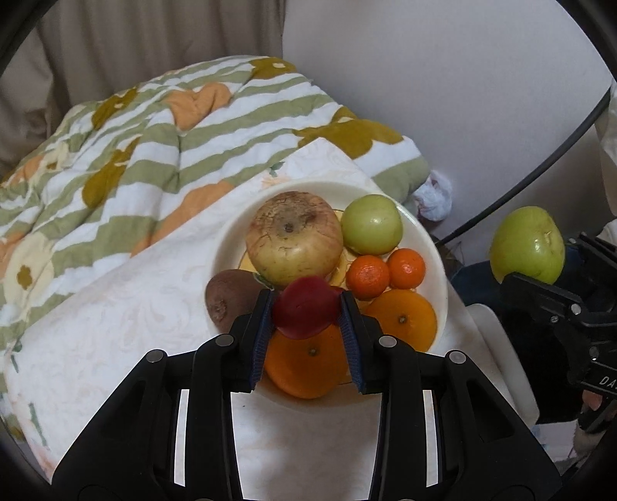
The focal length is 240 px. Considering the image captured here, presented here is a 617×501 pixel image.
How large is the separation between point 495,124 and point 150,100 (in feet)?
3.491

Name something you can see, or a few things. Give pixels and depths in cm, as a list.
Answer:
- kiwi (228, 298): 13.3 cm
- green apple (370, 226): 18.4 cm
- small red fruit (304, 304): 10.4 cm
- large yellow-red apple (292, 237): 15.2 cm
- white plate (431, 246): 19.8 cm

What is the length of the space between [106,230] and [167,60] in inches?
38.61

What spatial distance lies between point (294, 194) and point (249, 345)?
0.118 m

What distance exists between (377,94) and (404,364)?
83.9 cm

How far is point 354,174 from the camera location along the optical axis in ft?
0.850

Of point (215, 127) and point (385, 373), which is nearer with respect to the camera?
point (385, 373)

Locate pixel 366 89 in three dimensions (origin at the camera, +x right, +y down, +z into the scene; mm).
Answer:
(211, -521, 709)

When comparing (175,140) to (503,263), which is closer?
(503,263)

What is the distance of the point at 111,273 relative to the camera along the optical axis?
0.635ft

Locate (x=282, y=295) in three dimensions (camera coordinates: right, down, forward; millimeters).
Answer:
(-12, 28, 110)

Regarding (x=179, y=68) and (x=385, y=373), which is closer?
(x=385, y=373)

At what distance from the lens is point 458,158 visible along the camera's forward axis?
1.850 ft

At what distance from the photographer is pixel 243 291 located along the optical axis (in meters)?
0.137

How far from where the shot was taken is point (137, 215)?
35.8 centimetres

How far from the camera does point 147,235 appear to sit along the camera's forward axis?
365mm

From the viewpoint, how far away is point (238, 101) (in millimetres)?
614

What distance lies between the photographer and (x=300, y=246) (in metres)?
0.150
